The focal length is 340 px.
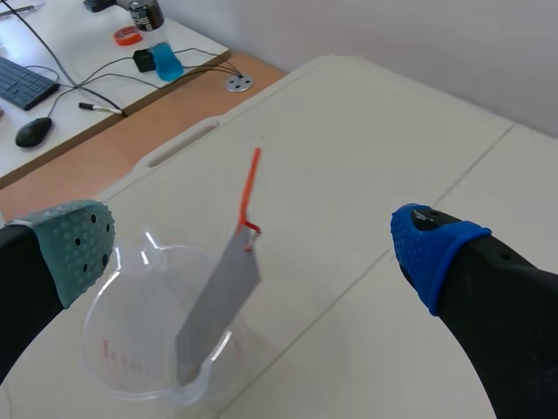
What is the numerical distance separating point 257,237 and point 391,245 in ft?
0.403

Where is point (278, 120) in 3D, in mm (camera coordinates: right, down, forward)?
(-7, -108, 426)

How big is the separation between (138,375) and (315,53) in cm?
71.4

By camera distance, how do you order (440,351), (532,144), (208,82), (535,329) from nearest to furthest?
(535,329), (440,351), (532,144), (208,82)

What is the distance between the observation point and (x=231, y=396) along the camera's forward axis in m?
0.247

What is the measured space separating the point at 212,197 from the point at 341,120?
18.0cm

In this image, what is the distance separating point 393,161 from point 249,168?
15.7 centimetres

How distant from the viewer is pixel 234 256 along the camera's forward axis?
182 millimetres

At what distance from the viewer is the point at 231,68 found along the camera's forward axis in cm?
91.3

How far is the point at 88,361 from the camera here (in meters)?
0.186

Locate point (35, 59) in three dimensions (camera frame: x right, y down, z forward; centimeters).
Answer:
(-78.0, -46.3, 105.5)

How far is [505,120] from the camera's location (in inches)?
14.97

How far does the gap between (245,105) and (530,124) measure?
1.374 ft

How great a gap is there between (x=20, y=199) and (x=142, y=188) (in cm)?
51.5

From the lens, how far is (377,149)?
37.8cm

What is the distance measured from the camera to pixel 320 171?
0.369m

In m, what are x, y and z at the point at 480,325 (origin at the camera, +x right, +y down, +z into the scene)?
(0.046, 0.028, 0.079)

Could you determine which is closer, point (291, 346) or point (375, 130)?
point (291, 346)

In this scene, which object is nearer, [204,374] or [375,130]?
[204,374]

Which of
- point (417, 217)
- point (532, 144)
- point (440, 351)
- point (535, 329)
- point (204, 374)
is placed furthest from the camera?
point (532, 144)

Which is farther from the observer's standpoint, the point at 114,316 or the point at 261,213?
the point at 261,213

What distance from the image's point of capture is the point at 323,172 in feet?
1.209

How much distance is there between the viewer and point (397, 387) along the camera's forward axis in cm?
23.9
